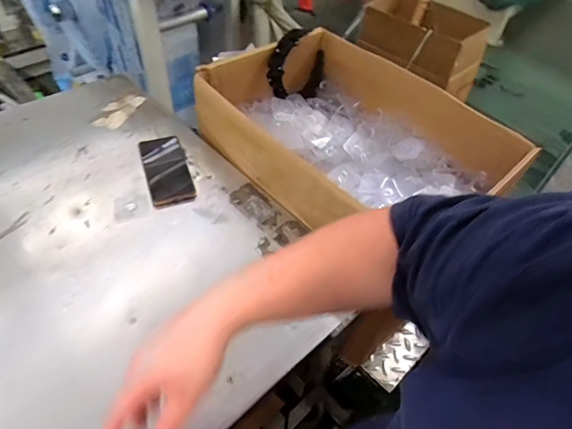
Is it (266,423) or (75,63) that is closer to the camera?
(266,423)

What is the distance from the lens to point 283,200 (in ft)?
2.216

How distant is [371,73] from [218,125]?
350mm

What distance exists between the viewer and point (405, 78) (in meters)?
0.776

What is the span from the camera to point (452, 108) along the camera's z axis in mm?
731

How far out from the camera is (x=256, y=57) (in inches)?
31.54

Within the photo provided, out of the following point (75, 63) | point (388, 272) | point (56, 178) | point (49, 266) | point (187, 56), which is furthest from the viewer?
point (75, 63)

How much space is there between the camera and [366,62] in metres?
0.826

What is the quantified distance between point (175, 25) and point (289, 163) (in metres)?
0.767

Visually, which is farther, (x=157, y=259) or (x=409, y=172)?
(x=409, y=172)

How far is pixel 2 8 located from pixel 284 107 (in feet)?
6.397

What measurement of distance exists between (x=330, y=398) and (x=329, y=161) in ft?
2.209

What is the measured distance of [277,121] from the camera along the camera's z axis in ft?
2.669

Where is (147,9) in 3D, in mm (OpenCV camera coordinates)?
(-362, -534, 1021)

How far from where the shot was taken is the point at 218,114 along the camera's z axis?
711 mm

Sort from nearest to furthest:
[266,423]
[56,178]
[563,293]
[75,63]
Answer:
[563,293], [56,178], [266,423], [75,63]

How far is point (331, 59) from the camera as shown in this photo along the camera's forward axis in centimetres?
88.1

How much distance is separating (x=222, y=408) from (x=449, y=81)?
128.9cm

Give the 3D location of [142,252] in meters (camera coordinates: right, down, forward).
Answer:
(-0.223, 0.060, 0.607)

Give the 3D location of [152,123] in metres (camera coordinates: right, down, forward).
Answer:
(-0.270, -0.184, 0.796)

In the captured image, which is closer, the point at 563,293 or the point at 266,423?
the point at 563,293

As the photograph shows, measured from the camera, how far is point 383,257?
1.061 ft

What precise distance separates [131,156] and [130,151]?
0.013 meters
